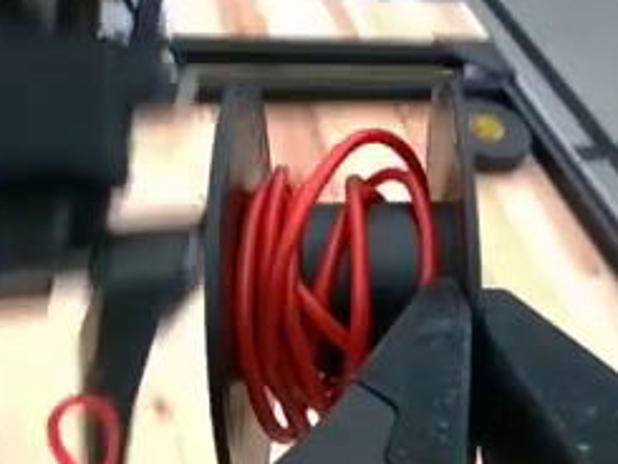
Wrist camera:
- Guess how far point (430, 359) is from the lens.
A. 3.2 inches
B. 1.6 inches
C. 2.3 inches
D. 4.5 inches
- A. 3.2 inches
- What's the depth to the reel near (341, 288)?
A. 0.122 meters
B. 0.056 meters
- A. 0.122 meters
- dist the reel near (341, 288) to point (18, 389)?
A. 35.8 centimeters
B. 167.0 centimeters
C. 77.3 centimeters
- A. 35.8 centimeters
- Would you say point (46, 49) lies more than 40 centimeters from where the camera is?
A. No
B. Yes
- A. No
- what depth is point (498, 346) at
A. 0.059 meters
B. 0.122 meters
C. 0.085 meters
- C. 0.085 meters
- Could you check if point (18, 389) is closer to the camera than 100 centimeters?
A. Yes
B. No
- A. Yes
